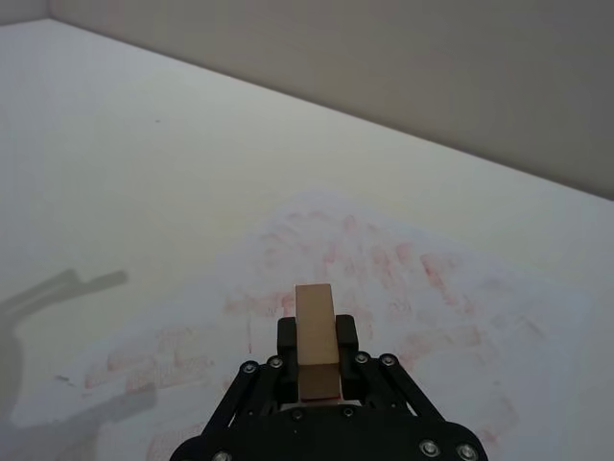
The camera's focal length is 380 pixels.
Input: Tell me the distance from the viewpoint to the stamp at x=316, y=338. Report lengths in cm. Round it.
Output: Close to 16 cm.
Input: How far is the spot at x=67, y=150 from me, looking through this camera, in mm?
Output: I'd estimate 334 mm.
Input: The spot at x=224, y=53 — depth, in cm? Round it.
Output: It's 47 cm away.
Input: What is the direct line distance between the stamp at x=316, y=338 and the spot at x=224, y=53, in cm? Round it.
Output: Looks like 42 cm.
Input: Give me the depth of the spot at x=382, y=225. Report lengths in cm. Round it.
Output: That's 28 cm.
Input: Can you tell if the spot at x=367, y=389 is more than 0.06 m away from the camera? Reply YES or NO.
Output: YES
